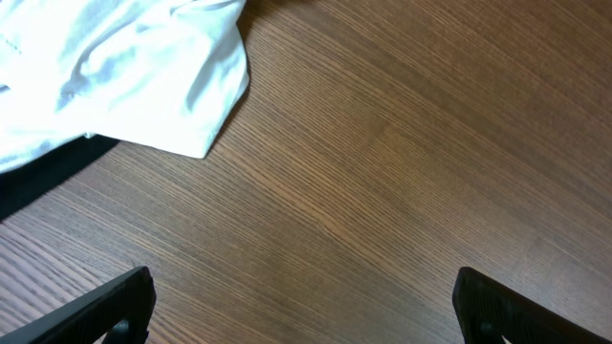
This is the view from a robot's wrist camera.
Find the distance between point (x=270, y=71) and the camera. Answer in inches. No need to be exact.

About 9 in

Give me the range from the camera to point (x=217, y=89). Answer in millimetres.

About 211 mm

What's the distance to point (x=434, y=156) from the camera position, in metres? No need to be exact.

About 0.25 m

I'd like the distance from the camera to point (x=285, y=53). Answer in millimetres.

About 233 mm

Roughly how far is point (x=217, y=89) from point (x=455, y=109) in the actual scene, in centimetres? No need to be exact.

About 18 cm

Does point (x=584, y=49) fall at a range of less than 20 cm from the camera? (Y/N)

N

